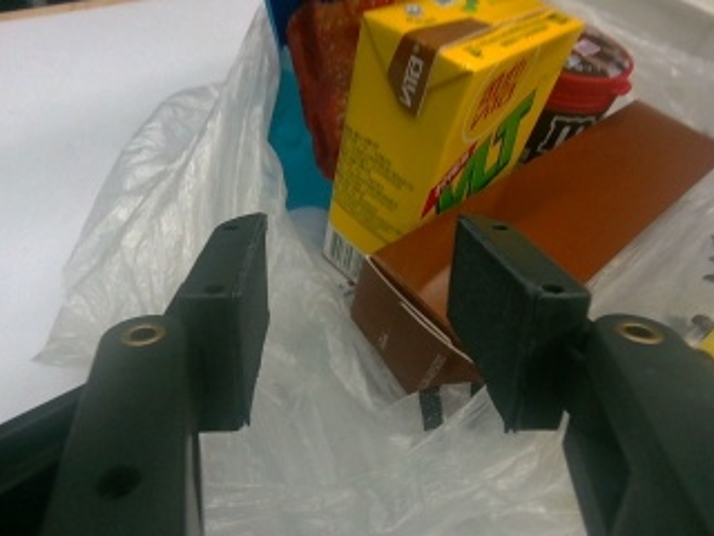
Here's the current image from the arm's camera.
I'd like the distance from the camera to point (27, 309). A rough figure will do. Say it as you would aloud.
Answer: One hundred eighty millimetres
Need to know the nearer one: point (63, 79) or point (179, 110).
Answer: Point (179, 110)
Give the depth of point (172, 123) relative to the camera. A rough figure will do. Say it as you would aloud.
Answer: Two hundred one millimetres
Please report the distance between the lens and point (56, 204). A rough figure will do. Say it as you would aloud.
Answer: Two hundred eighteen millimetres
